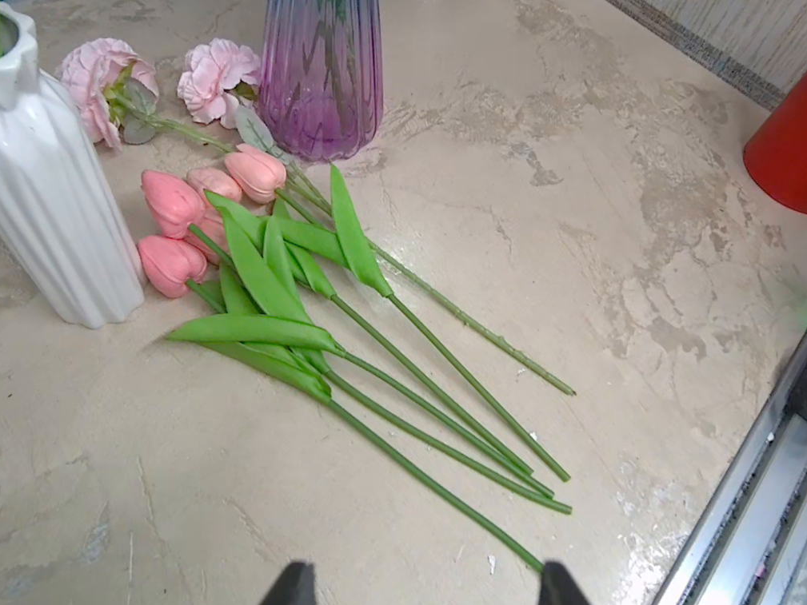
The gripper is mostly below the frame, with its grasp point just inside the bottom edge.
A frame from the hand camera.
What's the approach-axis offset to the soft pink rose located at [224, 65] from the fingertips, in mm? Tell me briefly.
411 millimeters along the approach axis.
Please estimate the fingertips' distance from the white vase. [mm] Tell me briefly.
255 millimeters, roughly.
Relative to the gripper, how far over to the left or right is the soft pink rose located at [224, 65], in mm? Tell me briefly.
Best guess: 170 millimeters to the left.
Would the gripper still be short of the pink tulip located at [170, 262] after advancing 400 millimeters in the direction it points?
nope
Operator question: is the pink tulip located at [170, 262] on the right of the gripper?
nope
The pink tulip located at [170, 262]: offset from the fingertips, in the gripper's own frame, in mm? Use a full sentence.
It's 169 millimeters to the left, 57 millimeters down and 257 millimeters forward in the gripper's frame.
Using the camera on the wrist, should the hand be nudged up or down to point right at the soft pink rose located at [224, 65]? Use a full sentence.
It has to go up to point at the soft pink rose located at [224, 65].
